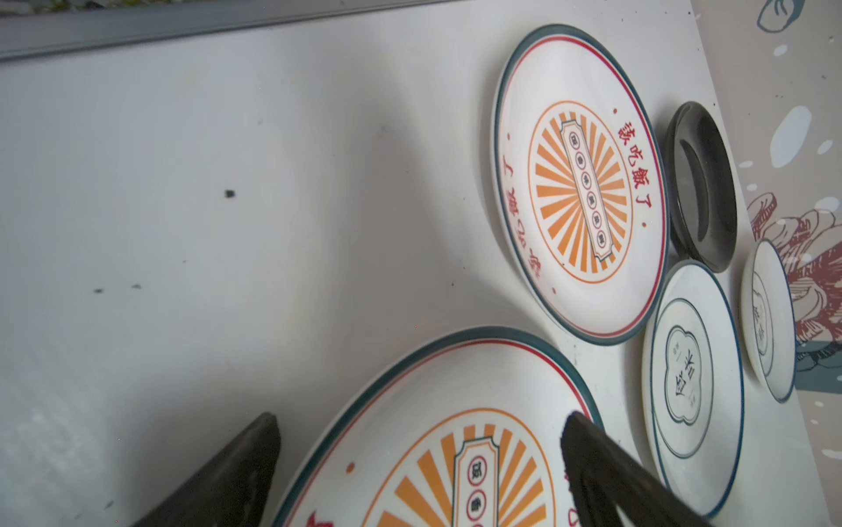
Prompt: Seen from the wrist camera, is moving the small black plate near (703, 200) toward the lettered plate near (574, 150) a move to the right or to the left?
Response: left

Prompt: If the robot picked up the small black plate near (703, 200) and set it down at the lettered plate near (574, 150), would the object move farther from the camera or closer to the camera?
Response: closer

